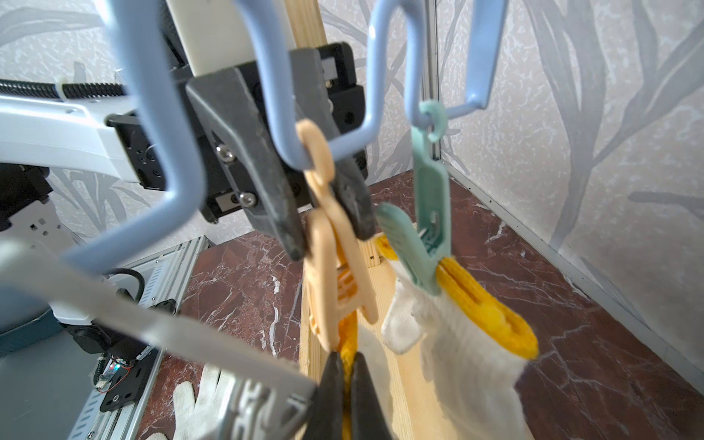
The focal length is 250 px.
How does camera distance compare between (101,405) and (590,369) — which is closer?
(590,369)

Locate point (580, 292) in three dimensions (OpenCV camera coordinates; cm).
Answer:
(33.7, 9.4, 35.1)

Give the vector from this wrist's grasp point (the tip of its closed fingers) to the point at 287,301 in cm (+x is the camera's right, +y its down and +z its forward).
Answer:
(-11.2, 9.5, 39.0)

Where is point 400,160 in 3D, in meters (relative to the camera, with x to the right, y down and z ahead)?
(0.167, -0.169, 0.734)

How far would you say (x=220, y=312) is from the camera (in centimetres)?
51.2

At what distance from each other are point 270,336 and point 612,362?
1.548ft

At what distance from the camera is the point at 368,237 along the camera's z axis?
69 millimetres

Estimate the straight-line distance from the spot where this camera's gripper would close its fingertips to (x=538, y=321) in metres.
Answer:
0.371

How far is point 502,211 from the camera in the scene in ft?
1.661

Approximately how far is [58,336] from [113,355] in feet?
0.975

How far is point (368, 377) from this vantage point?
3.18 inches

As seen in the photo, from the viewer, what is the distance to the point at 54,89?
0.194 m

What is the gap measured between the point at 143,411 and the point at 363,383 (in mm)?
531

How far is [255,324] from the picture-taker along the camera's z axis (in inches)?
18.38

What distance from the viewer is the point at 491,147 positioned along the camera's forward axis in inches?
19.82

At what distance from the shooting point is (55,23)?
0.450m

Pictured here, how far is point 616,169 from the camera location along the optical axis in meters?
0.300

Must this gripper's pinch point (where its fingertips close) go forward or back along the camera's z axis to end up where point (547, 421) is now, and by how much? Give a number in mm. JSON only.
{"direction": "forward", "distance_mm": 175}

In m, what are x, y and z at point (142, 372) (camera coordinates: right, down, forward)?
(-0.367, 0.256, 0.450)

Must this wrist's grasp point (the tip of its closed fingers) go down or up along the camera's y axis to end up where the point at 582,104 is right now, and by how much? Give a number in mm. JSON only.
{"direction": "up", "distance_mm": 190}

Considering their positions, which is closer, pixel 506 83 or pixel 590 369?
pixel 590 369

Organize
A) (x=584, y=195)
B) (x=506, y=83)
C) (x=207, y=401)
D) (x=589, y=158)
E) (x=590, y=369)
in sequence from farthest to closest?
(x=506, y=83) > (x=207, y=401) > (x=584, y=195) > (x=589, y=158) > (x=590, y=369)

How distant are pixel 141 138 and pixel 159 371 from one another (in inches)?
17.78

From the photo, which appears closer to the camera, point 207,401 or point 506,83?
point 207,401

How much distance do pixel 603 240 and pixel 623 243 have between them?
23mm

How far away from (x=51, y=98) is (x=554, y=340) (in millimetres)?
572

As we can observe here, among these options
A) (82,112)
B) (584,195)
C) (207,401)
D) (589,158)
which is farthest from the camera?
(207,401)
